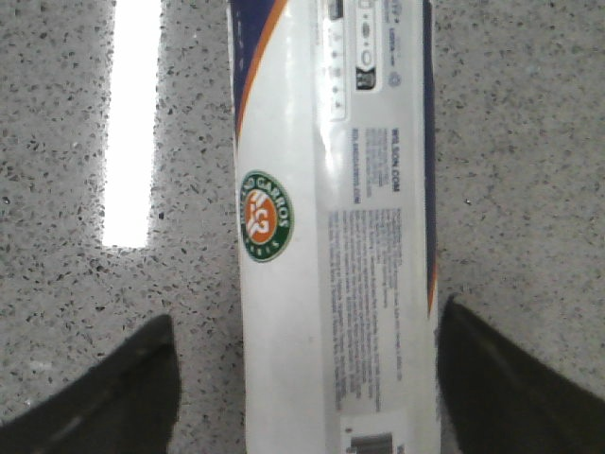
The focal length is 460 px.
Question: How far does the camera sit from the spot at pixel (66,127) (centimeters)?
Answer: 19.5 cm

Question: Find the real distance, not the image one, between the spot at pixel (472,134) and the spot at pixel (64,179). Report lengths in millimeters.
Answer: 186 mm

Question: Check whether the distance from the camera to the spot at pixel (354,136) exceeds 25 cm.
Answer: nope

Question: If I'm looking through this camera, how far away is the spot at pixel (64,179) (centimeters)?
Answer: 19.6 cm

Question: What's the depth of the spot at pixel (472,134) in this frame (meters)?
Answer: 0.226 m

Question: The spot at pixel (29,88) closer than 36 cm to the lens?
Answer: yep

